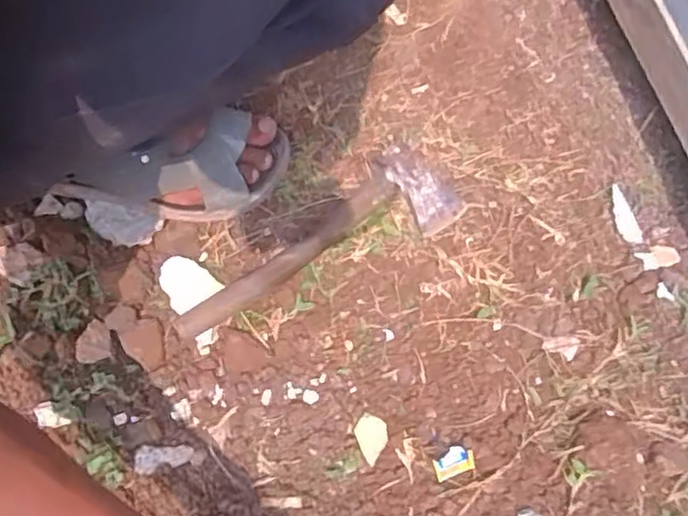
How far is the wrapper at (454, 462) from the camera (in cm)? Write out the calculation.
Edge pixels: (434, 469), (473, 453)
Actual size ~ 3.8 cm
Apparent size = sqrt((473 - 434)**2 + (469 - 453)**2) = 42 px
Focal length ~ 670 px
Depth = focal length * actual size / apparent size = 670 * 3.8 / 42 = 60.6 cm
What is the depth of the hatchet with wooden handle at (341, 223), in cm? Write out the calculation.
Edge pixels: (186, 338), (417, 153)
Actual size ~ 27.7 cm
Apparent size = sqrt((417 - 186)**2 + (338 - 153)**2) = 296 px
Depth = focal length * actual size / apparent size = 670 * 27.7 / 296 = 62.7 cm
